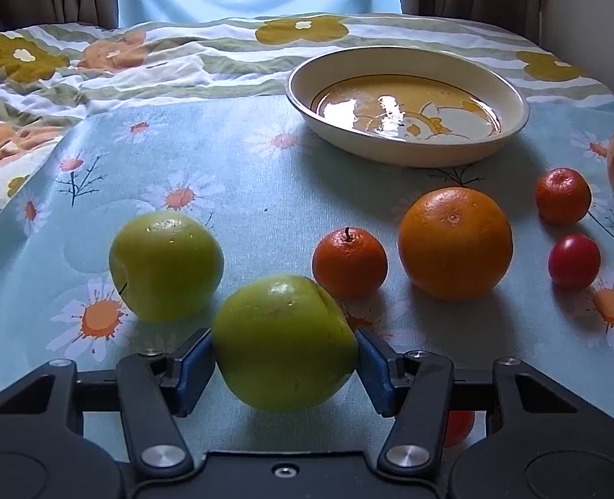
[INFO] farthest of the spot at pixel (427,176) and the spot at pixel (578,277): the spot at pixel (427,176)
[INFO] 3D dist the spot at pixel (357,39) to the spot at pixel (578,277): 994 mm
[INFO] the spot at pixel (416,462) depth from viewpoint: 62 mm
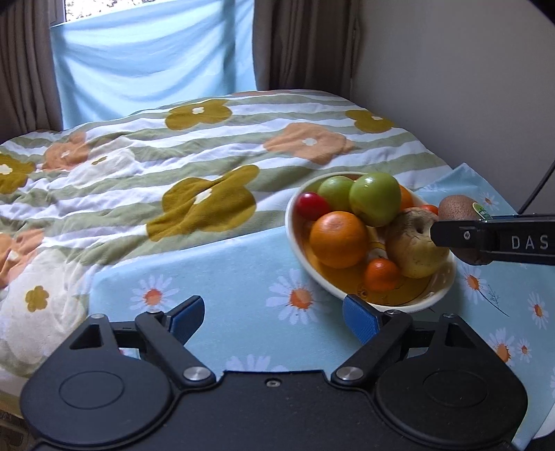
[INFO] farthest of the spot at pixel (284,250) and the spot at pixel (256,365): the spot at pixel (284,250)
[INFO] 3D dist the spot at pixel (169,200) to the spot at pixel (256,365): 527 mm
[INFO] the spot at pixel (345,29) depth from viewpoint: 1032 mm
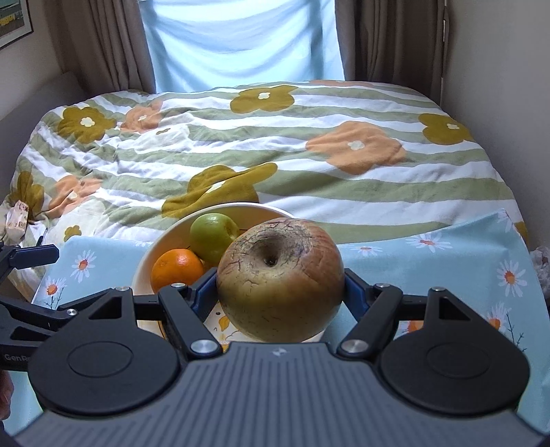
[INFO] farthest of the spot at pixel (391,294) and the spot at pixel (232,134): the spot at pixel (232,134)
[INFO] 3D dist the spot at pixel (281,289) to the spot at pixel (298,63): 1476 mm
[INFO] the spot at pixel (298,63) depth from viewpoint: 1285 mm
